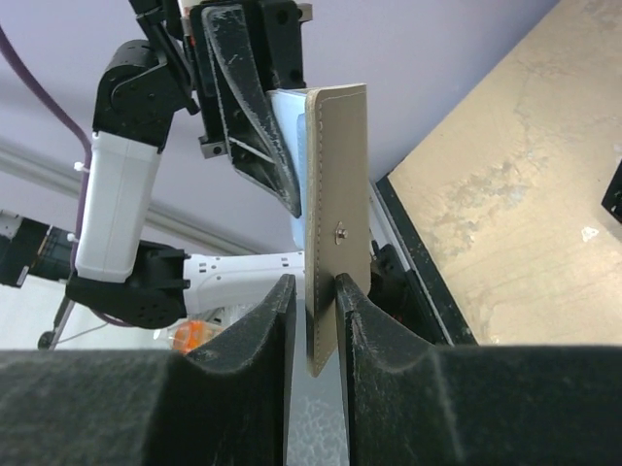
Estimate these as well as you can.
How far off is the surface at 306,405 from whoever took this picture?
That's 26.9 inches.
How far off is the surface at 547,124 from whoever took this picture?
That's 20.4 inches.
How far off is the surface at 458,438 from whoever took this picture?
That's 1.2 inches.
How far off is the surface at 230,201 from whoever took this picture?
That's 30.4 inches.
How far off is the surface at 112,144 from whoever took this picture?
That's 13.1 inches.
